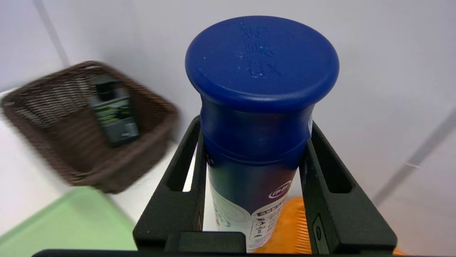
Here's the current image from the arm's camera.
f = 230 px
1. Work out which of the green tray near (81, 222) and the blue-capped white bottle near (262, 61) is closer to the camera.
Pretty sure it's the blue-capped white bottle.
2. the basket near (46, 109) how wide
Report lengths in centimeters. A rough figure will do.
20 centimeters
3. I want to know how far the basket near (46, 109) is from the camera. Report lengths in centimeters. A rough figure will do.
Looks like 48 centimeters.
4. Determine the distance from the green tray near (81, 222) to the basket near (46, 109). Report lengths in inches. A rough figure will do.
It's about 10 inches.
